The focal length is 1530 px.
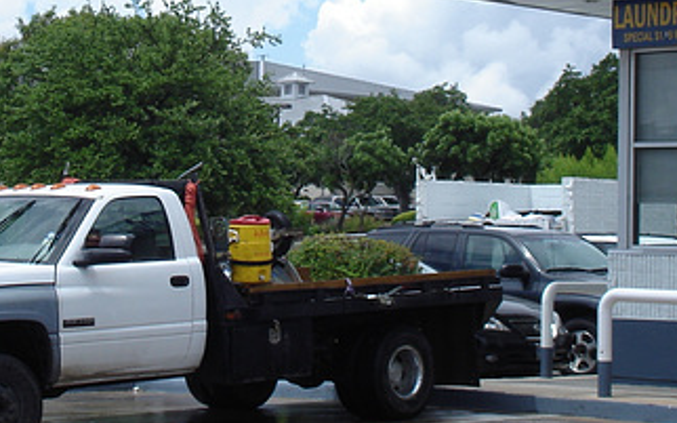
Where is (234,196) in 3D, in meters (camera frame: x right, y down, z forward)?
(-2.17, -0.31, 31.84)

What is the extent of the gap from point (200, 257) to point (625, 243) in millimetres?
5161

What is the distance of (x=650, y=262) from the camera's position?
15.3 metres

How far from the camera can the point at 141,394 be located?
16.2 m

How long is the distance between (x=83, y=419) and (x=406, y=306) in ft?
10.1

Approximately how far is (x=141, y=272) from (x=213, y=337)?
35.0 inches

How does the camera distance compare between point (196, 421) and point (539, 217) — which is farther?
point (539, 217)

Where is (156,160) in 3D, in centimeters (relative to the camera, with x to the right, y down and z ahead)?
(-367, -102, 3071)

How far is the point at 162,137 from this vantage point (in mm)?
30861

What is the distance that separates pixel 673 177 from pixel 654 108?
2.37ft

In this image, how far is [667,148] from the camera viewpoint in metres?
15.5

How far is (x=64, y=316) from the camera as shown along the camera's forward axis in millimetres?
11000

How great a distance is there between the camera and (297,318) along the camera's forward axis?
1264 cm

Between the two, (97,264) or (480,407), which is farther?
(480,407)

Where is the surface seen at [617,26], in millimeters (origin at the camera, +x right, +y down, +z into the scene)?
(2825, -1885, 15778)

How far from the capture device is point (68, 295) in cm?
1106

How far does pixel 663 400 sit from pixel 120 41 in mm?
20390

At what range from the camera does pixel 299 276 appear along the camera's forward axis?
1375cm

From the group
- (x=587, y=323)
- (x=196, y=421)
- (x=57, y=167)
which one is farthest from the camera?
(x=57, y=167)

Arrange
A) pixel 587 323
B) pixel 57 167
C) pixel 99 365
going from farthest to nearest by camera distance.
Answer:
1. pixel 57 167
2. pixel 587 323
3. pixel 99 365

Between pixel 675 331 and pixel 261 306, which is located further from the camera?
pixel 675 331

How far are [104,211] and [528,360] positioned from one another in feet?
21.9

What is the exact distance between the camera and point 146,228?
1190 centimetres
